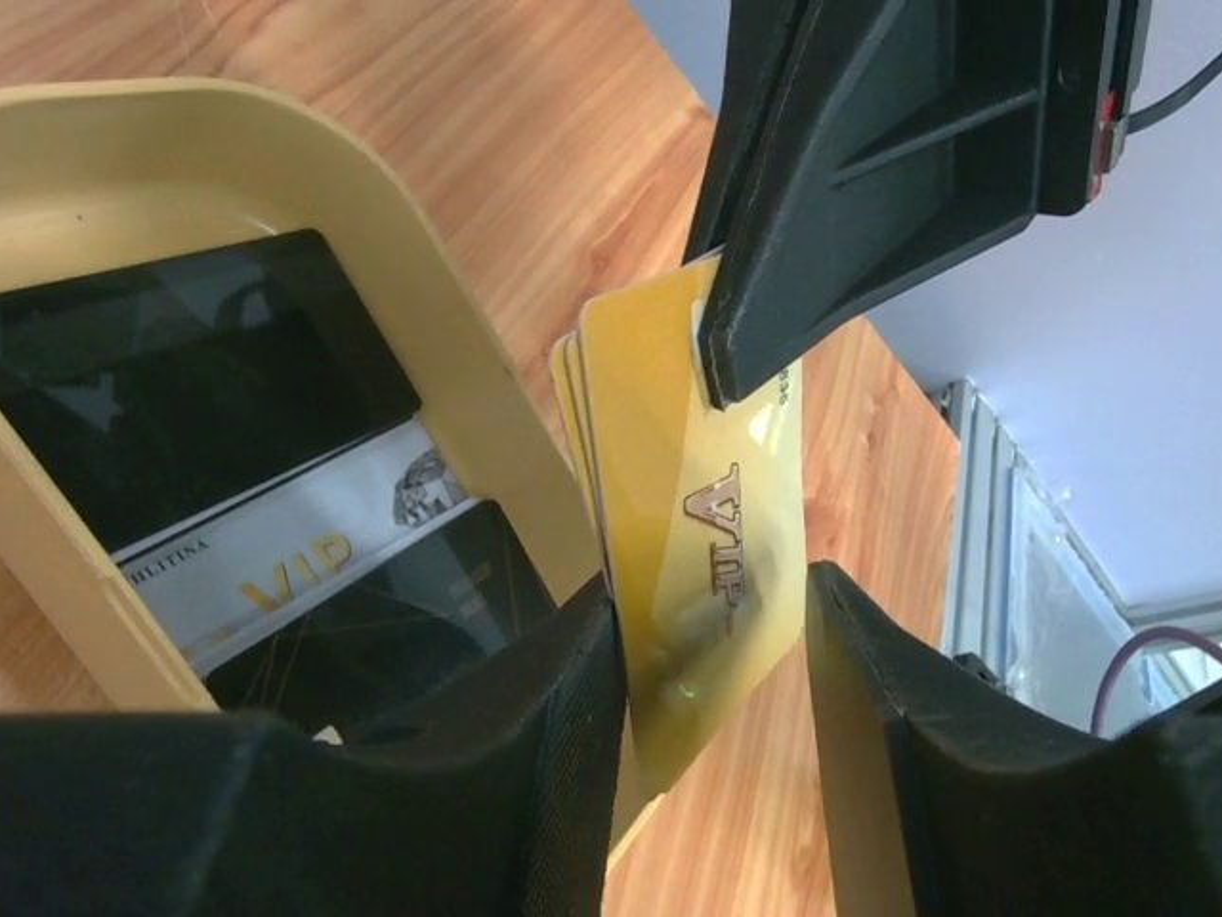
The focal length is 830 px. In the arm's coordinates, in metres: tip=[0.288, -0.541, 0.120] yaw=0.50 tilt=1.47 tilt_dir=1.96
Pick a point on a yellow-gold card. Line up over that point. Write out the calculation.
Yellow-gold card: at (695, 467)
Where the gripper would land: (726, 569)
Offset right in the image ≈ -0.024 m
Offset up in the image ≈ 0.004 m
Image right, in the arm's axes = (cos(yaw), sin(yaw)) = (cos(0.50), sin(0.50)) = (0.878, 0.479)
Image up, in the arm's axes = (-sin(yaw), cos(yaw)) = (-0.479, 0.878)
Move = offset right × image right + offset up × image up = -0.024 × (0.878, 0.479) + 0.004 × (-0.479, 0.878) = (-0.023, -0.008) m
Target = tip + move = (0.288, -0.541) + (-0.023, -0.008) = (0.265, -0.549) m
Distance to move = √((-0.023)² + (-0.008)²) = 0.024 m
Already lined up (within 0.02 m)? 0.024 ≥ 0.02, so no
